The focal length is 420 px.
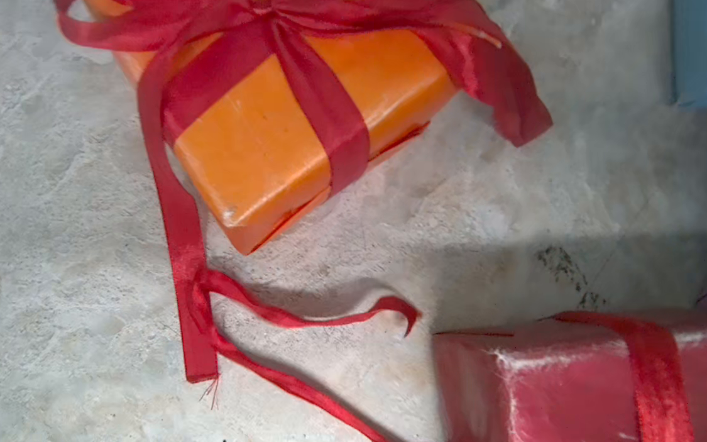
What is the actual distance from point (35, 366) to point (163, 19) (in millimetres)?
196

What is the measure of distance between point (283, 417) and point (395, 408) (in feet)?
0.211

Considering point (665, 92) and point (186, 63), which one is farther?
point (665, 92)

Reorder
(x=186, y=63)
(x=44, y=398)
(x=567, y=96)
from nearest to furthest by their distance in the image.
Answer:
(x=186, y=63) → (x=44, y=398) → (x=567, y=96)

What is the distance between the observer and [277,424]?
22.8 cm

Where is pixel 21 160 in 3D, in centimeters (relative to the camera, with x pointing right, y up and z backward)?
(-20.4, 3.5, -24.0)

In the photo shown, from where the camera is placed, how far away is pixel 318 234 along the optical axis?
0.251m

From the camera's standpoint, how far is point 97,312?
9.00 inches

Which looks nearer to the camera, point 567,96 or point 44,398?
point 44,398

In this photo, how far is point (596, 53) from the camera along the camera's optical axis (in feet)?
0.943

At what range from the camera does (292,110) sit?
177 mm

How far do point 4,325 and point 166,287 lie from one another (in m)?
0.101

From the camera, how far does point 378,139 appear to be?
0.191 m

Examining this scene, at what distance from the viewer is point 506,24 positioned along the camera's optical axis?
28.6 cm

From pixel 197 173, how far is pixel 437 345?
151 mm

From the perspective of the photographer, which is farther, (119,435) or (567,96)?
(567,96)

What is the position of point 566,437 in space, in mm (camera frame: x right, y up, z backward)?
(82, -80, -170)

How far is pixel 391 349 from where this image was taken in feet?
0.800

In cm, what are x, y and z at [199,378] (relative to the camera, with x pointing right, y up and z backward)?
(-9.0, -8.6, -22.7)

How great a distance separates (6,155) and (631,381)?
34.2 centimetres

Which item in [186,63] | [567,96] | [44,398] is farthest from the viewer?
[567,96]

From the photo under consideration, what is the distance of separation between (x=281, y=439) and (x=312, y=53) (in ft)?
0.616

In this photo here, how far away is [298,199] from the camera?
0.190 metres
